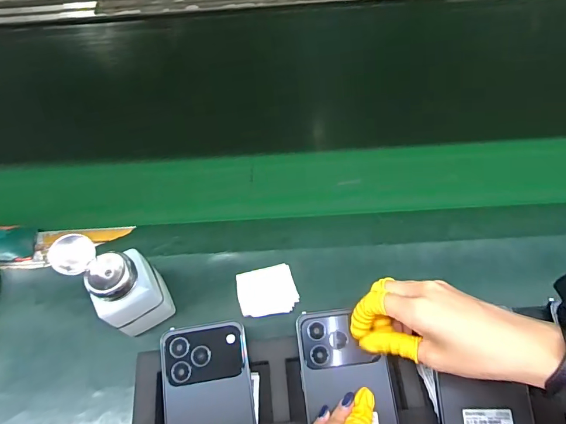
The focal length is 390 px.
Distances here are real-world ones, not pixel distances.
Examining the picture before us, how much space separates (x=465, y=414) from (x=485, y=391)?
2.7 cm

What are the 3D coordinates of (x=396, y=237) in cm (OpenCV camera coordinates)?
(12.6, 2.8, 44.0)

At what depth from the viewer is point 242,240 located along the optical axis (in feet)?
1.463

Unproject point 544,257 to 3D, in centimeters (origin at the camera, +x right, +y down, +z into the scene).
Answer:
(28.5, 5.0, 43.2)

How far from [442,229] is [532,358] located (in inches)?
7.75

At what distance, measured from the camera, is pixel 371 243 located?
440mm

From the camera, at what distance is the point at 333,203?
483 mm

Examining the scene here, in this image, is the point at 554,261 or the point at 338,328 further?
the point at 554,261

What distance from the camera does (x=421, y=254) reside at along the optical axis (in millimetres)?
426

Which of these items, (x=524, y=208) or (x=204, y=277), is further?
(x=524, y=208)

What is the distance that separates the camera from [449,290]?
0.302m

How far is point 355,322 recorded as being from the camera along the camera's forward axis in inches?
13.31

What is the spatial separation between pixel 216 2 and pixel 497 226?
56.3 centimetres

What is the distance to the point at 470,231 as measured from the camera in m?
0.447

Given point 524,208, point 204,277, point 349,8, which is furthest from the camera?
point 349,8

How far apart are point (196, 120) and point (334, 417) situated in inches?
17.89

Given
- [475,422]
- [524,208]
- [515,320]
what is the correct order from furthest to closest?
[524,208] > [475,422] > [515,320]

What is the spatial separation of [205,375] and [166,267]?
133 mm

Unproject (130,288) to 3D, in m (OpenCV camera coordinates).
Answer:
(-0.133, 0.067, 0.340)

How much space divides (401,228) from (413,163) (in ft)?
0.315

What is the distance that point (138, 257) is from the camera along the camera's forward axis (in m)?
0.357

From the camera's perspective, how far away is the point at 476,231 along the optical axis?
44.9 centimetres

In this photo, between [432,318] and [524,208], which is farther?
[524,208]
